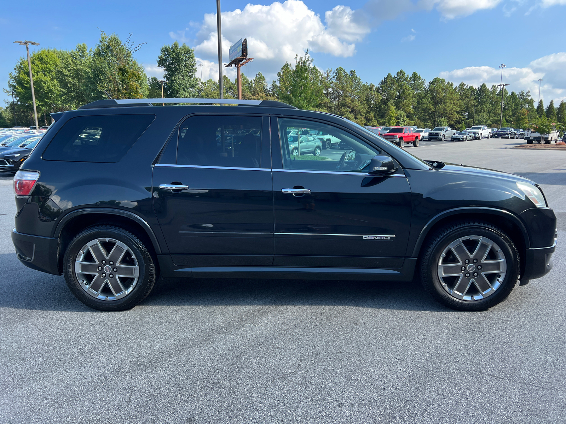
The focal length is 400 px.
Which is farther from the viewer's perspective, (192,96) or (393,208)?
(192,96)

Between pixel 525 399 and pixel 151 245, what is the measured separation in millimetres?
3138

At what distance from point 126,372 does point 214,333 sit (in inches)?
30.1

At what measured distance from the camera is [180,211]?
3.62 meters

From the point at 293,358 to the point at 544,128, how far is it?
47.4 meters

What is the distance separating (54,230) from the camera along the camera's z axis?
3725mm

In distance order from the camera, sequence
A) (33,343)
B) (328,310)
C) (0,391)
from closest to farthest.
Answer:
1. (0,391)
2. (33,343)
3. (328,310)

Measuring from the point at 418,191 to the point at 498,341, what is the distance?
1.35 meters

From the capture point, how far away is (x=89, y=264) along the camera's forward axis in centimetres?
373

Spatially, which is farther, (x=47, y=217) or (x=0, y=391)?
(x=47, y=217)

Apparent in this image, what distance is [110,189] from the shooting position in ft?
12.0

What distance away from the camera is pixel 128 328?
345cm

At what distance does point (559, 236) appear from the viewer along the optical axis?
640 cm

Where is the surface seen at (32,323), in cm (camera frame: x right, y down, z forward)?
(-219, 97, 354)

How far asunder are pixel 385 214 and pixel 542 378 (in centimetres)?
161

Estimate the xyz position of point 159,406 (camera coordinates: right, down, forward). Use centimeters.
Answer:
(-74, 115, 240)

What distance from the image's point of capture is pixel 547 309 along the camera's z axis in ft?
12.3

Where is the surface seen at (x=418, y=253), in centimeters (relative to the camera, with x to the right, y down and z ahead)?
(122, 38, 365)

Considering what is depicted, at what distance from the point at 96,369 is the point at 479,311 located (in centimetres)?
323

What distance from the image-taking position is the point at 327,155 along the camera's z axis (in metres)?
3.70

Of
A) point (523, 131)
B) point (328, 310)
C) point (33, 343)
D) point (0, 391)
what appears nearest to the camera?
point (0, 391)

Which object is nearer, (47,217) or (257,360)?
(257,360)

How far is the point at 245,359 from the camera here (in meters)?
2.91
